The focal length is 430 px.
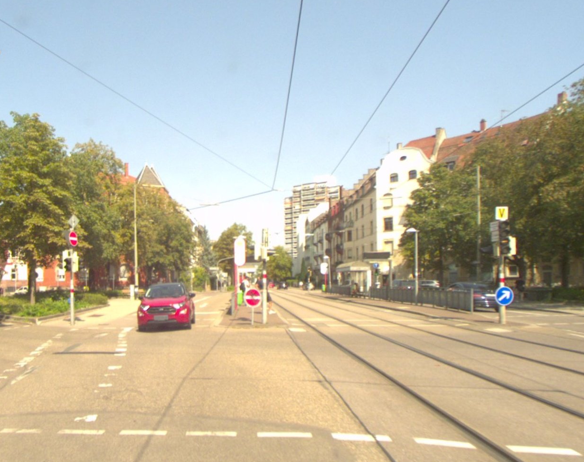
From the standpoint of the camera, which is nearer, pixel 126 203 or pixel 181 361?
pixel 181 361

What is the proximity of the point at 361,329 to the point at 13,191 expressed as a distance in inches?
733

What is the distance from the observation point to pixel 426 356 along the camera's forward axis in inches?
405

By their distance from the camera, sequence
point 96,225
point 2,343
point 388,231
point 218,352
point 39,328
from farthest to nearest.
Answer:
point 388,231
point 96,225
point 39,328
point 2,343
point 218,352

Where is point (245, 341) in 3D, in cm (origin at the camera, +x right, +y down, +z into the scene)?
(-132, 294, 1147)

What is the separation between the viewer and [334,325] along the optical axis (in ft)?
54.0

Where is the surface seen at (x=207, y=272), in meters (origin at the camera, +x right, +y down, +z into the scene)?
(-15.08, 7.03, 74.23)

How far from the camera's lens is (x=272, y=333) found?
44.7 ft

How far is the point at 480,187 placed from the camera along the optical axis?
38768mm

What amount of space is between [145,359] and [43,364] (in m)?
2.23

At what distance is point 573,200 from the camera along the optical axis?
28.4 meters

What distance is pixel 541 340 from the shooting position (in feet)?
43.1

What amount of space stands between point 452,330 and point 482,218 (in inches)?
986

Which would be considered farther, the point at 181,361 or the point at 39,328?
the point at 39,328

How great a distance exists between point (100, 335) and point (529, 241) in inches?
1367

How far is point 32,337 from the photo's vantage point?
12.0 m

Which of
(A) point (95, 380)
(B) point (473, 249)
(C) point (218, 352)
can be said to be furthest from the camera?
(B) point (473, 249)

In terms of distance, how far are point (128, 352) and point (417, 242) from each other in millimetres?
44437

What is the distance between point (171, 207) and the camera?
61.1m

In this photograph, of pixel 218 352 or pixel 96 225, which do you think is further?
pixel 96 225

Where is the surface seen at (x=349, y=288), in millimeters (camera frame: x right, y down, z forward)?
(4428, 5184, 41129)

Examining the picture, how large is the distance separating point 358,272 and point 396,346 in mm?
27099

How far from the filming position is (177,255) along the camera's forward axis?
49358 millimetres
